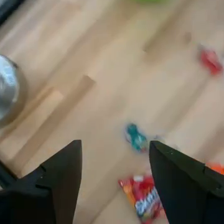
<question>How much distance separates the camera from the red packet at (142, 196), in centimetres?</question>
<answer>I'd say 29.3 centimetres.</answer>
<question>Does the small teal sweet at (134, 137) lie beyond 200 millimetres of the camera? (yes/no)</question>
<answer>Yes</answer>
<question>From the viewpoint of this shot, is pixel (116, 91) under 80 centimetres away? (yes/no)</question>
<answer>Yes</answer>
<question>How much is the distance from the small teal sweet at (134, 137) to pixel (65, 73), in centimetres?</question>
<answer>Roughly 16.0 centimetres.</answer>
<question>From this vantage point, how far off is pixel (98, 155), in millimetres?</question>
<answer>Looks like 323 millimetres.</answer>
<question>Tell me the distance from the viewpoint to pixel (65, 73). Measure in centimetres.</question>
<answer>34.7 centimetres or so.</answer>
